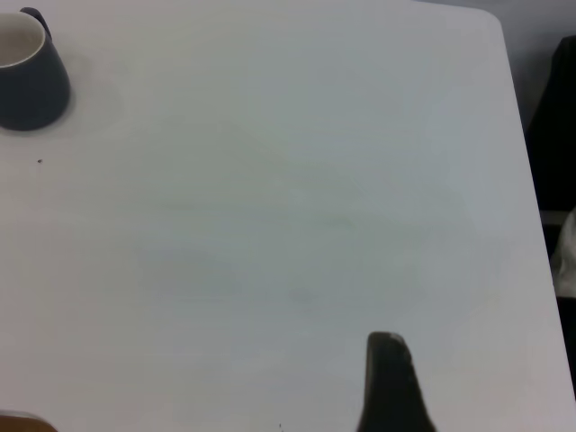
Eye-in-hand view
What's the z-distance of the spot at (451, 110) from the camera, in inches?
Roughly 24.8 inches
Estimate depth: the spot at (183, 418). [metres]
Roughly 0.443 metres
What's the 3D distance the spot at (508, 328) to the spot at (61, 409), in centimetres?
Roughly 39.1 centimetres
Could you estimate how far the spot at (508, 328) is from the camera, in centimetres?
Roughly 50.3 centimetres
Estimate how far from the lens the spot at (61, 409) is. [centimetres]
Roughly 44.1 centimetres
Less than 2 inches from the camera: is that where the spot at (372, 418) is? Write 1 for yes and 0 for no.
0
